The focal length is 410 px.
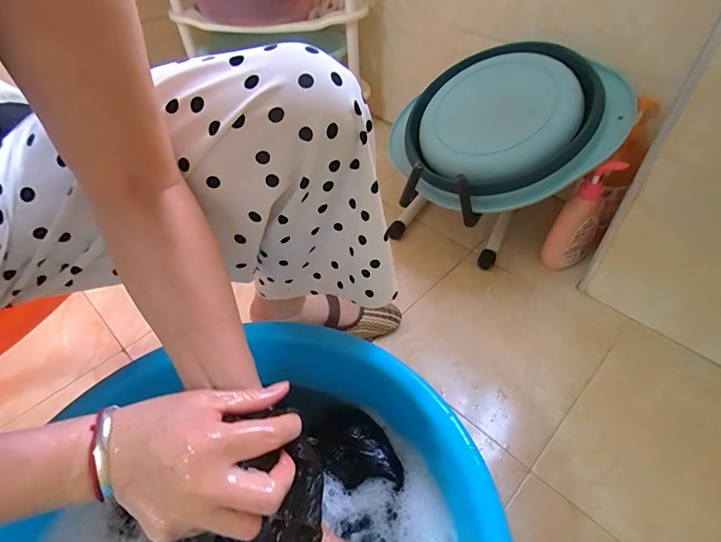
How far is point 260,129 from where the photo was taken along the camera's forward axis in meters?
0.325

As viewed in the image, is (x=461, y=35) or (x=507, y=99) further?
(x=461, y=35)

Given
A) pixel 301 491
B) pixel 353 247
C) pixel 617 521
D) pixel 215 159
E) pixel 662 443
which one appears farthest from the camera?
pixel 662 443

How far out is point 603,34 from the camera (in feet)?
2.377

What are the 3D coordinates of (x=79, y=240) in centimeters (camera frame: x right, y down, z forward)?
(-25.4, -2.7, 38.1)

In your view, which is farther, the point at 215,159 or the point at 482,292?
the point at 482,292

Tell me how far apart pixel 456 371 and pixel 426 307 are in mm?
131

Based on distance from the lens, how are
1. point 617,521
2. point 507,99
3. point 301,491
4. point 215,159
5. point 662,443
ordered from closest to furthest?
point 301,491, point 215,159, point 617,521, point 662,443, point 507,99

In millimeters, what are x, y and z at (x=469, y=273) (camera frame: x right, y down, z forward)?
(215, 5, 808)

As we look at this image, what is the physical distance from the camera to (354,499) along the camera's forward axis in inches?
18.12

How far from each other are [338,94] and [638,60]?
658mm

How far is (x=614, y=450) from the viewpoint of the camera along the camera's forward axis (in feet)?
1.844

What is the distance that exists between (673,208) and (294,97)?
0.571m

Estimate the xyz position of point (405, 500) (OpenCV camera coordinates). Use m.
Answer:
(0.049, 0.246, 0.443)

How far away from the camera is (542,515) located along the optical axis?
513mm

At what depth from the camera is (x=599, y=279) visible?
0.729 metres

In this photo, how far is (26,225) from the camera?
364 millimetres

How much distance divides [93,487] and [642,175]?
678 mm

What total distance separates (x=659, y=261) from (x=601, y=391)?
22.6 centimetres

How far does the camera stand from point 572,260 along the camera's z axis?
770mm

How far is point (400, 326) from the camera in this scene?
2.363ft

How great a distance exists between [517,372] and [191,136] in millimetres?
569

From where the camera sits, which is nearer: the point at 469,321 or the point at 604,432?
the point at 604,432
